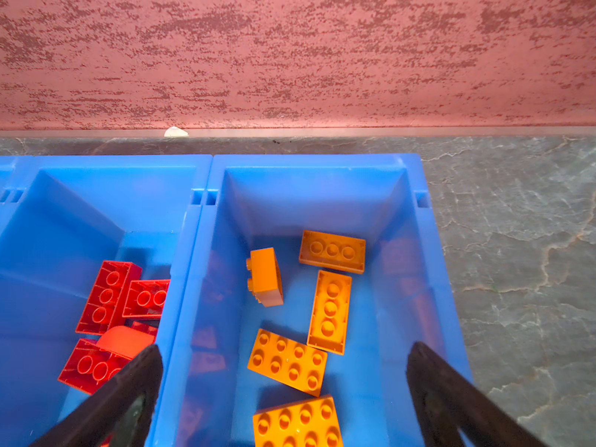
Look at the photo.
**Are my fingertips within 9 centimeters of the orange container seen at <314, 160>? (Y/N)**
N

